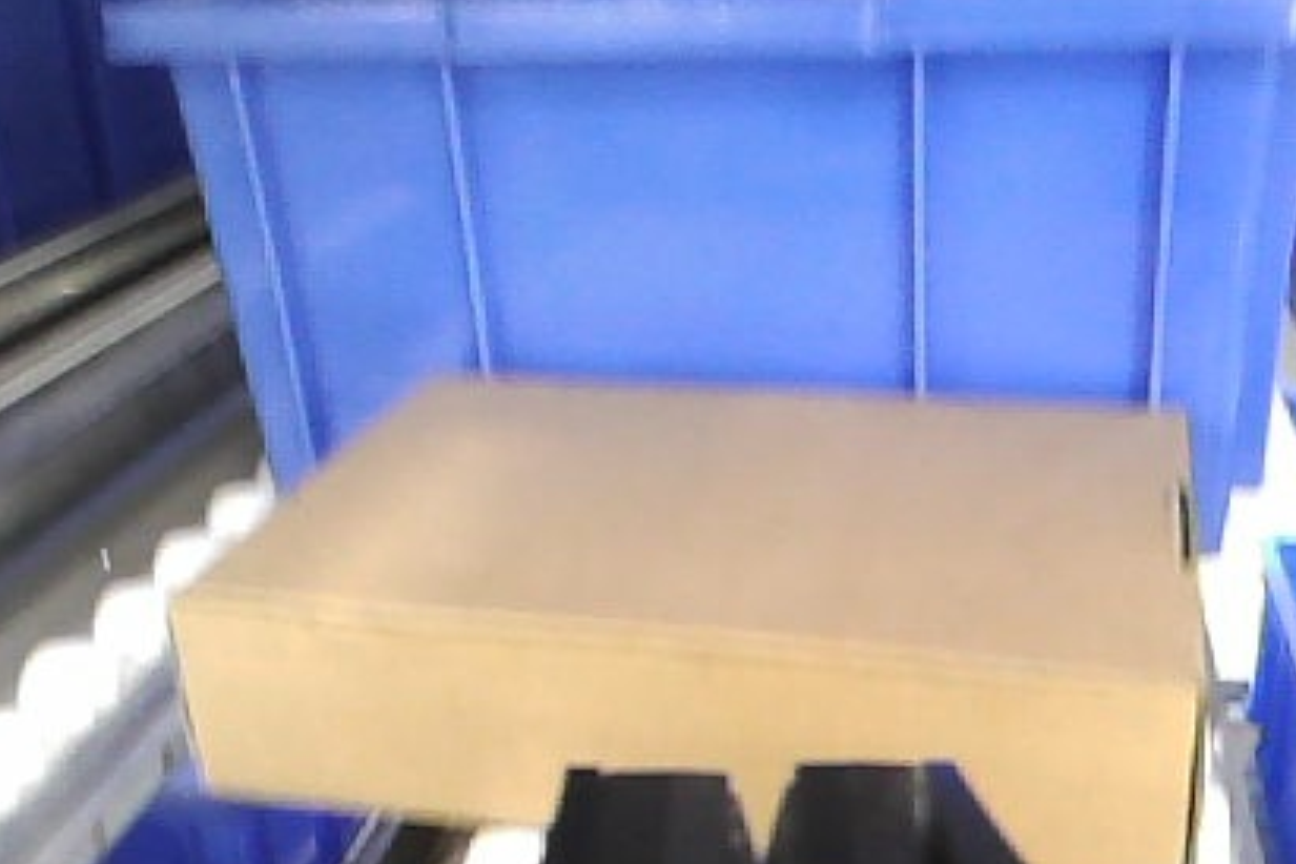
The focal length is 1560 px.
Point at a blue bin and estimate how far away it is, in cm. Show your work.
Position in the image: (745, 121)
Edges: (190, 137), (1294, 220)
Size in pixels = sqrt((1294 - 190)^2 + (220 - 137)^2) = 1107 px
Actual size ≈ 33.2 cm
Distance = focal length * actual size / size in pixels = 1560 * 33.2 / 1107 = 46.8 cm
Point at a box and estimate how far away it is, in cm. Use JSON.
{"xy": [701, 610], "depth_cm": 34.2}
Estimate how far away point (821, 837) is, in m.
0.104
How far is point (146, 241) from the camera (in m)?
0.827
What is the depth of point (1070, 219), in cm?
43.7
